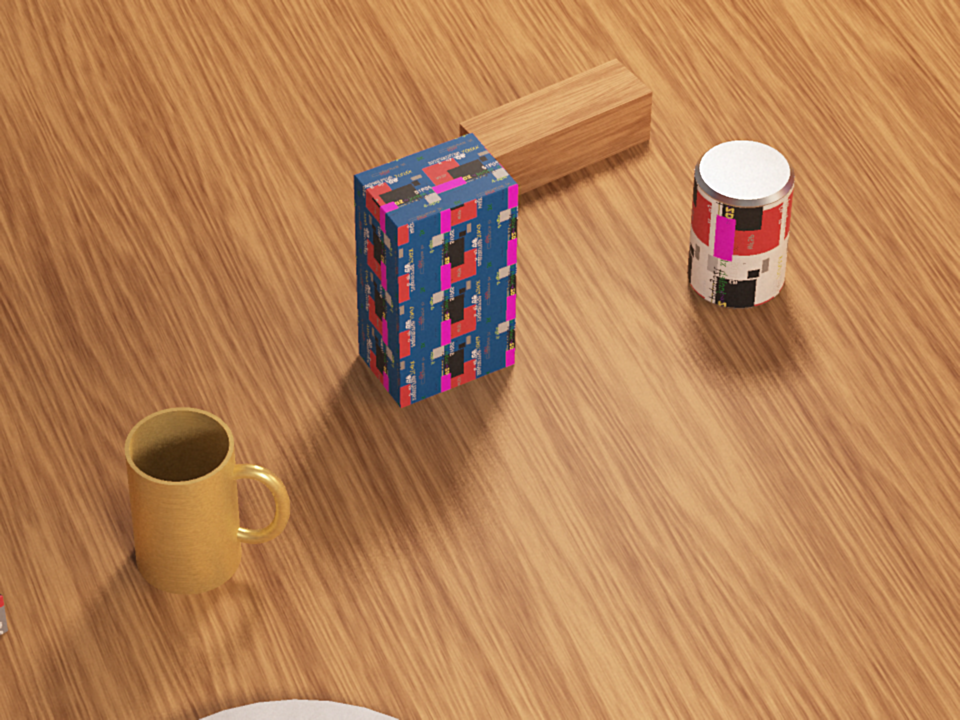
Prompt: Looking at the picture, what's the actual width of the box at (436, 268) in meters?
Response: 0.12 m.

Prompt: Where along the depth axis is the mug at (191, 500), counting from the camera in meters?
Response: 2.07 m.

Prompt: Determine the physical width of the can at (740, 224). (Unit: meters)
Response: 0.07 m.

